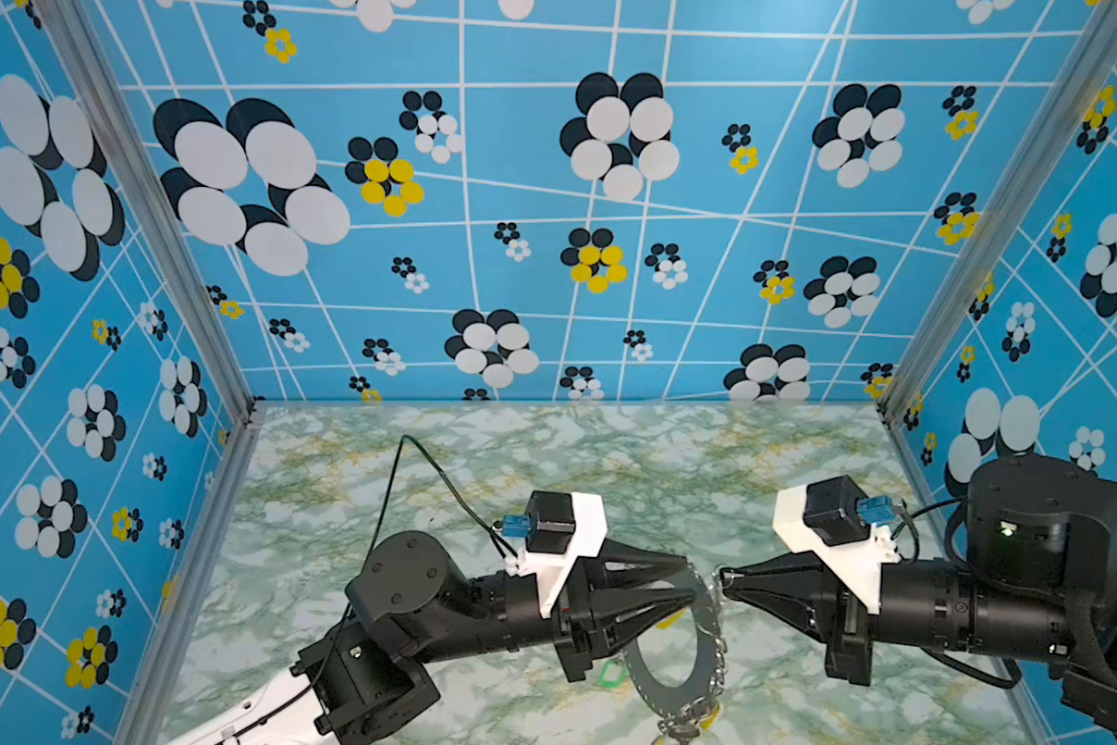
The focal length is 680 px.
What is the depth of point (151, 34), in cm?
80.5
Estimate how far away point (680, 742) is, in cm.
55.3
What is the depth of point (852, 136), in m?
0.896
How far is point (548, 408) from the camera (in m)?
1.222
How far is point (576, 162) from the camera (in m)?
0.925
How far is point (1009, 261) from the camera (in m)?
0.969
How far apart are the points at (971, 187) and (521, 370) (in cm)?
71.3
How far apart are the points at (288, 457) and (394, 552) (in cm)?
78.8
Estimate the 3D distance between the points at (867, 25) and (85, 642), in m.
1.306
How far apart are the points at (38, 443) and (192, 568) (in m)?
0.357
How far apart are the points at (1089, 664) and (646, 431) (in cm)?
84.9
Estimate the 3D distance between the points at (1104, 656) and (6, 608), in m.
0.925
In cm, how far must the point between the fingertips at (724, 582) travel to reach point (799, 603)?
6.4
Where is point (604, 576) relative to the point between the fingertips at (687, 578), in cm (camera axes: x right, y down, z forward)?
-5.6, 0.3, 3.2
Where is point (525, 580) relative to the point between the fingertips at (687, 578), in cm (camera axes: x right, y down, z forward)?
-11.7, -0.3, -2.4
